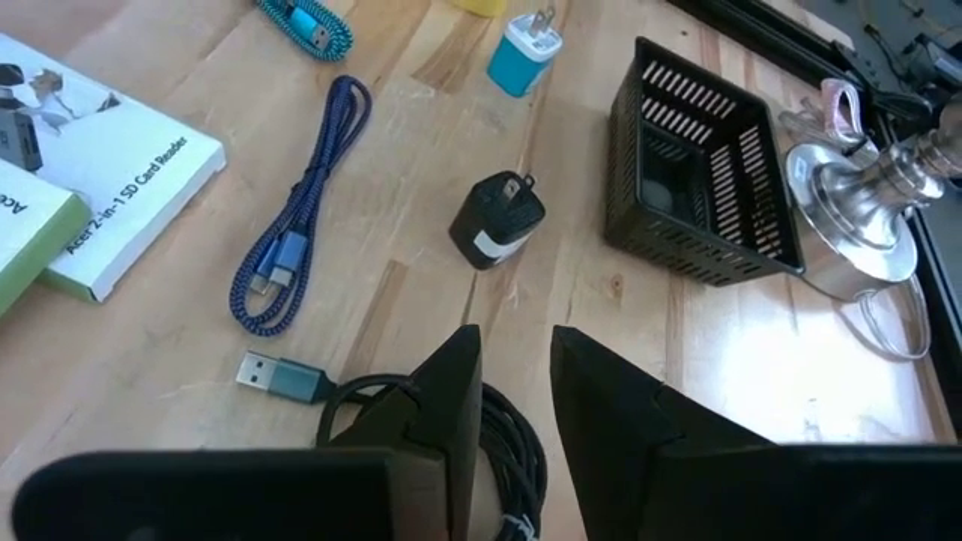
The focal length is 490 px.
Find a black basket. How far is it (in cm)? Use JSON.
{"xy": [699, 209], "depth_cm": 35.3}
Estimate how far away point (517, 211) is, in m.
0.24
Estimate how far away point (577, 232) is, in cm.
29.8
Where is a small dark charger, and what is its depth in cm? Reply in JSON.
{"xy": [499, 218], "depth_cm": 23.2}
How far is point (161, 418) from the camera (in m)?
0.18
